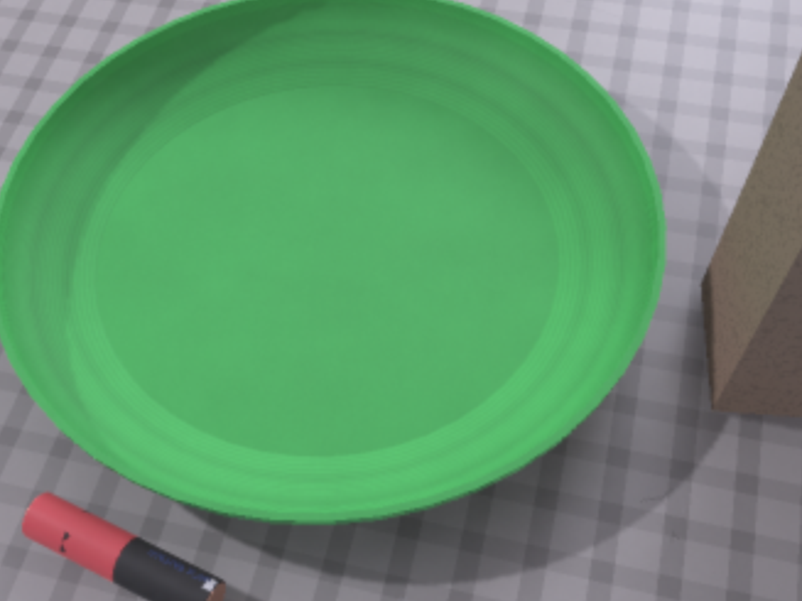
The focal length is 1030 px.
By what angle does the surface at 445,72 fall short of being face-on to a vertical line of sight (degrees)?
25
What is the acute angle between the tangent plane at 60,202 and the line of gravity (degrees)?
61
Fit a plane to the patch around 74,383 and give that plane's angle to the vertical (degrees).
60
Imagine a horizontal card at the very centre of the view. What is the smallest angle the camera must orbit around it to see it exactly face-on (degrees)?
35
